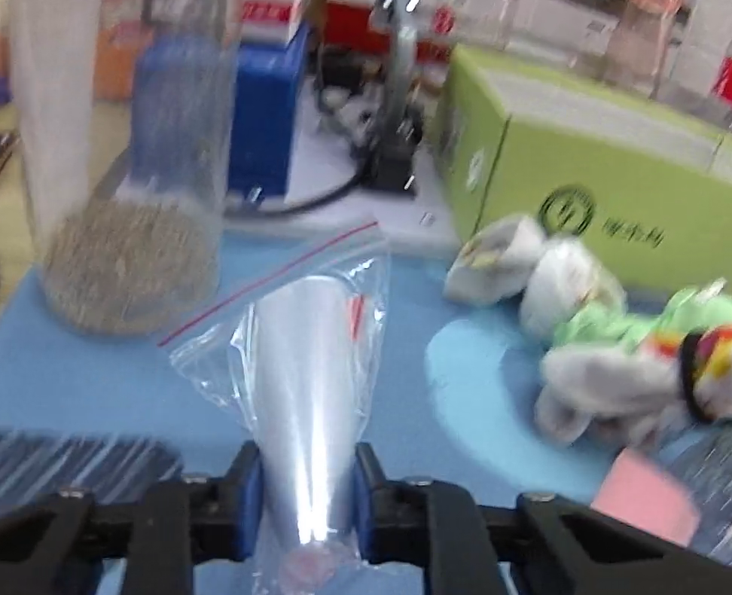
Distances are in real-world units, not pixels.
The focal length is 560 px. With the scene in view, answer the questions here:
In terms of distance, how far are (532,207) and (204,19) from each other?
19.9 centimetres

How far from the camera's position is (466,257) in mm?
304

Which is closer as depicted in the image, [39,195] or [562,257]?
[39,195]

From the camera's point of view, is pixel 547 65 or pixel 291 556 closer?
pixel 291 556

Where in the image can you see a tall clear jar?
(127, 118)

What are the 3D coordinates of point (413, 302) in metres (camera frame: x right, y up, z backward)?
(0.026, -0.003, -0.303)

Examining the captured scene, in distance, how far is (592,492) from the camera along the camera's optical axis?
0.225 meters

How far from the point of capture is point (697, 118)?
1.672ft

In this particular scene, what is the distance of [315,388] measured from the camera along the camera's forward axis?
5.62 inches

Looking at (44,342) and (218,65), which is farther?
(44,342)

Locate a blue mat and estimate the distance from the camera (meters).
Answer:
[90,367], 0.223 meters

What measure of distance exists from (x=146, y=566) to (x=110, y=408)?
162 millimetres

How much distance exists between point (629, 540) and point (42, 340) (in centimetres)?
24.4

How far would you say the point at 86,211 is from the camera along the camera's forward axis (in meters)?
0.200

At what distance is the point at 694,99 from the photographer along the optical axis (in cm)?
50.1

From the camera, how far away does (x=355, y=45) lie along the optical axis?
1.758ft

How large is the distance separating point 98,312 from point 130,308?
0.61 inches

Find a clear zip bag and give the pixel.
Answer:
(301, 345)

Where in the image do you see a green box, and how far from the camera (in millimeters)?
(626, 180), 290 millimeters

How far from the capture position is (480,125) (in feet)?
1.018

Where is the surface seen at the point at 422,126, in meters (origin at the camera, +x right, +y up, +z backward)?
(0.045, 0.134, -0.427)
